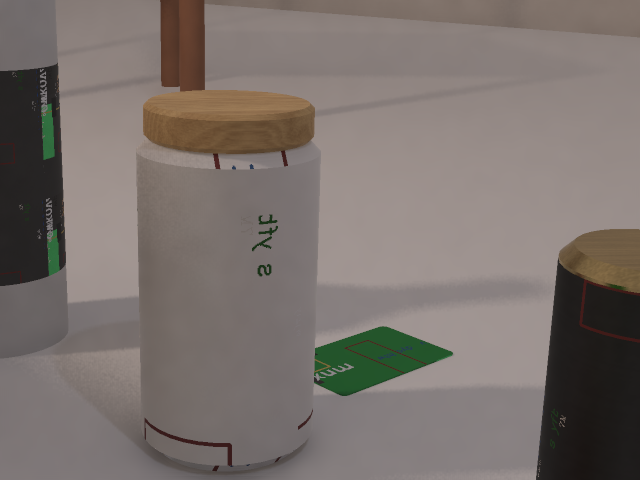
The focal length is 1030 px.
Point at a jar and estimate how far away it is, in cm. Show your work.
Position in the image: (227, 275)
Opposite edges: (228, 90), (228, 471)
Span in pixels = 471 - 90 = 381 px
True span ~ 16.1 cm
Depth = focal length * true span / span in pixels = 1030 * 16.1 / 381 = 43.5 cm
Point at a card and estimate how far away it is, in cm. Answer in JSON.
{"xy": [371, 359], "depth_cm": 55.3}
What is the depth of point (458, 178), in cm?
98.9
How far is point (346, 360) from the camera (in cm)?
55.1
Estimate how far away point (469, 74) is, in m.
1.774
